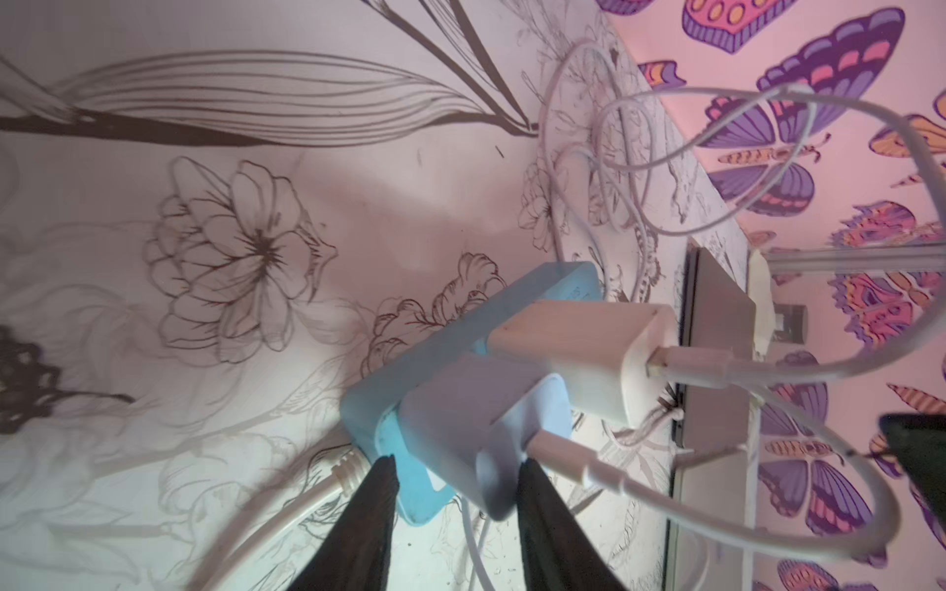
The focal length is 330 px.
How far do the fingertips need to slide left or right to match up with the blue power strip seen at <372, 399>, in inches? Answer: left: 1.2 inches
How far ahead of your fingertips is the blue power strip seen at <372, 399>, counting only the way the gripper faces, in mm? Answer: 31 millimeters
